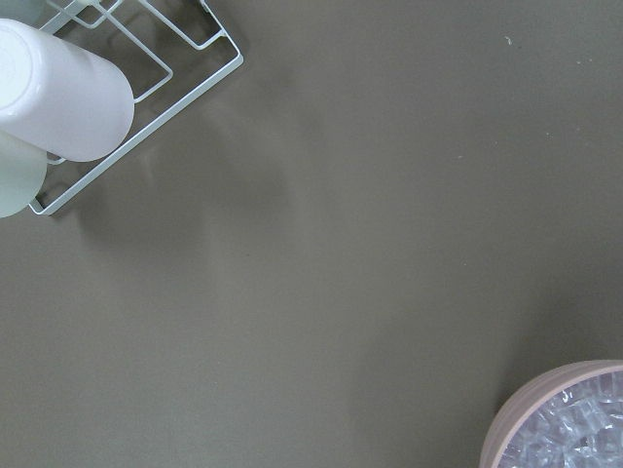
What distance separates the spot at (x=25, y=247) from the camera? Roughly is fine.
415 millimeters
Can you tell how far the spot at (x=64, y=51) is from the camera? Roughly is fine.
262 millimeters
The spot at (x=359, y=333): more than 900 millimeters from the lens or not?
No
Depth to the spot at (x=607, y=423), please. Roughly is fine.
315 millimeters
